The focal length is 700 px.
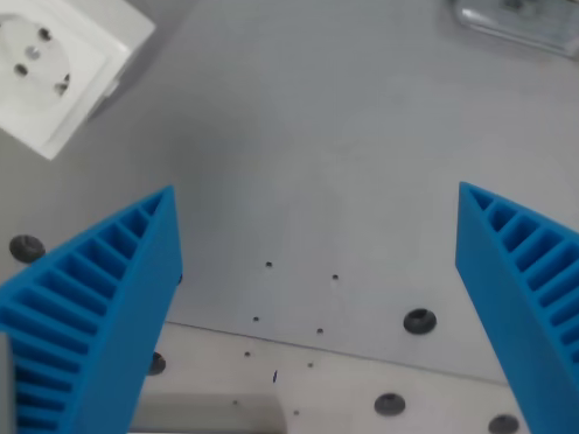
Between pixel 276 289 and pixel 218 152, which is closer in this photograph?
pixel 218 152

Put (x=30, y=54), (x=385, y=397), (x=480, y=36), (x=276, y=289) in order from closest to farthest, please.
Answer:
(x=30, y=54), (x=480, y=36), (x=276, y=289), (x=385, y=397)

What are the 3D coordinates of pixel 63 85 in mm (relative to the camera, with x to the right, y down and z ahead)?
(-89, -52, 284)

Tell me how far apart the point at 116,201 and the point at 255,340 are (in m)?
0.109

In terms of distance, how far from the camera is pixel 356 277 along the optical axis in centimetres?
37.4

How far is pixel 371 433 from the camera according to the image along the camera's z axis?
0.425m

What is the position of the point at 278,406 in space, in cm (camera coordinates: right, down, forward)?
(-0.6, 11.1, 41.6)

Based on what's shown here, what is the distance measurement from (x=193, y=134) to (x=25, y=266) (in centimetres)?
11.8

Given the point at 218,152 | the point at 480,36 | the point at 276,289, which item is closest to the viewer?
the point at 480,36

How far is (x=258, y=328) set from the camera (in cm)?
39.1

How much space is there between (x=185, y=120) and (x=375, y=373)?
0.594ft

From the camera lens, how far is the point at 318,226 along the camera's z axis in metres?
0.360

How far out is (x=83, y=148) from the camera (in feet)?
1.126

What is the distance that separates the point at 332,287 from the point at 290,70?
12.1 centimetres

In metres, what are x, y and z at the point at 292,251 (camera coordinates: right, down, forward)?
(0.002, 0.018, 0.367)

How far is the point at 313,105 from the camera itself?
0.330 meters

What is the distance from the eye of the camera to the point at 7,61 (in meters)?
0.289

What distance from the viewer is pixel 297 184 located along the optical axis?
349mm

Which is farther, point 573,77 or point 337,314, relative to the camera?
point 337,314

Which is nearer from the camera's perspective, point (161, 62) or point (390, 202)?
point (161, 62)

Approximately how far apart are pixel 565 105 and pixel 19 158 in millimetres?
261

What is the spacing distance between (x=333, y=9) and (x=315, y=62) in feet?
0.081

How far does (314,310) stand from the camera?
0.385 metres
